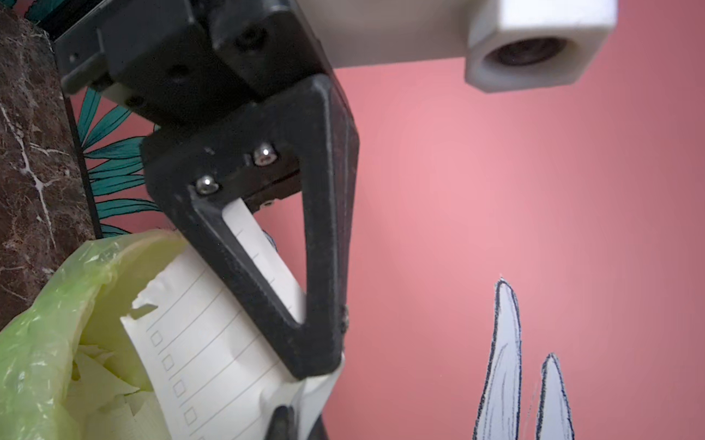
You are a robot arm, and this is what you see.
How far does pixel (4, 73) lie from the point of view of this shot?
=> Roughly 50 cm.
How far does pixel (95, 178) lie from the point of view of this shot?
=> Roughly 62 cm.
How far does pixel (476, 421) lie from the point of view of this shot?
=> Roughly 50 cm.
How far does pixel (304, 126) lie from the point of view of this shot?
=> Roughly 10 cm.
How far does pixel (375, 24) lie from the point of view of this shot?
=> Roughly 12 cm.
